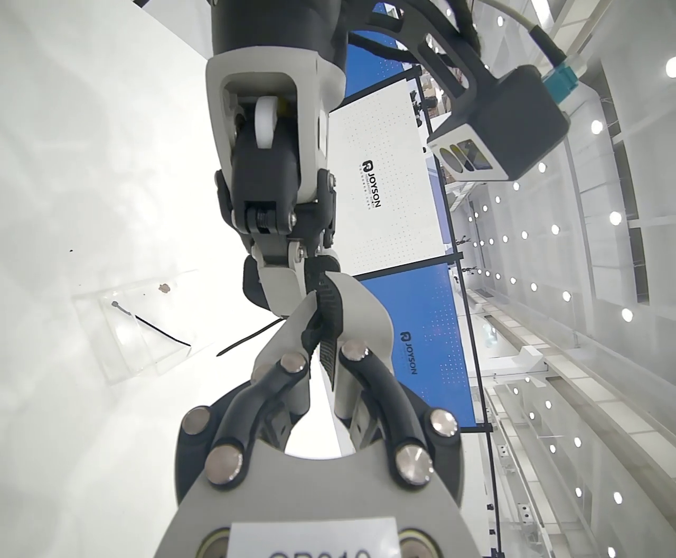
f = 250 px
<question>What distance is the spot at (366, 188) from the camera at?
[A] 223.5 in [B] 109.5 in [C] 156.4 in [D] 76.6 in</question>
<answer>[D]</answer>
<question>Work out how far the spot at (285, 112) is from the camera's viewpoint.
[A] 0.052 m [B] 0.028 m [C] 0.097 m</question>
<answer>[C]</answer>
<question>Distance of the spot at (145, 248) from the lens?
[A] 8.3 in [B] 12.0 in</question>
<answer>[B]</answer>
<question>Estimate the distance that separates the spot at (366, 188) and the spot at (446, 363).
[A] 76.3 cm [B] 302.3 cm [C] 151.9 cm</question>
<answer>[C]</answer>
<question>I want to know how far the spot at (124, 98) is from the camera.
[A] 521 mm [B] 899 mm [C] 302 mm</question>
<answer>[C]</answer>
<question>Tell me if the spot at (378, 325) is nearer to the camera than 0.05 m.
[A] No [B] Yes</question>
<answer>[A]</answer>
